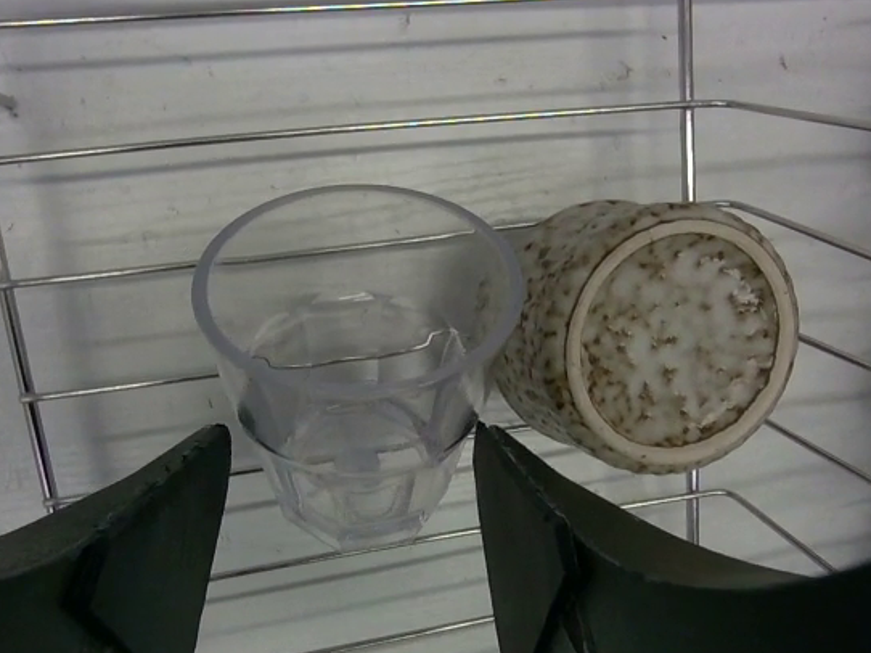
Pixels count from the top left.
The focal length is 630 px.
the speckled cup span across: 6.6 cm.
